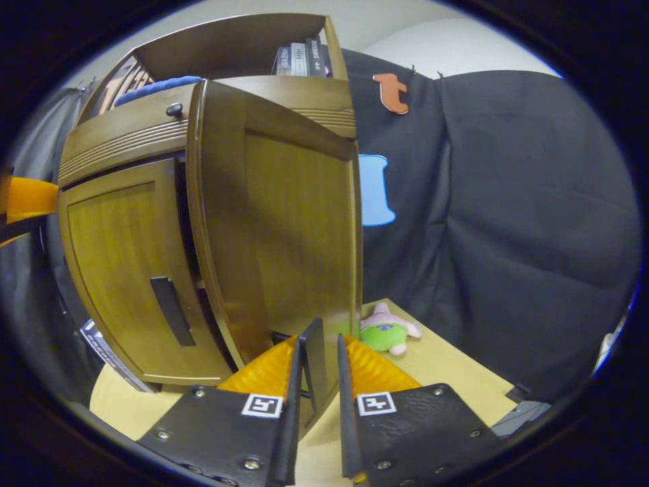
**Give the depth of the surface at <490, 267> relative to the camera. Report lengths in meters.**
Its depth is about 0.704 meters.

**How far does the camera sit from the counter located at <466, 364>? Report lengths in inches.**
Its depth is about 14.9 inches.

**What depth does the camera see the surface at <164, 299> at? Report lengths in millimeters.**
Somewhere near 227 millimeters.

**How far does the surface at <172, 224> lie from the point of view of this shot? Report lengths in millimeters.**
Maybe 238 millimeters.

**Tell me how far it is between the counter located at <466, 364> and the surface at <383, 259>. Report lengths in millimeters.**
That's roughly 540 millimeters.

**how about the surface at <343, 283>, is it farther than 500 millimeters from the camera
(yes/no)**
No

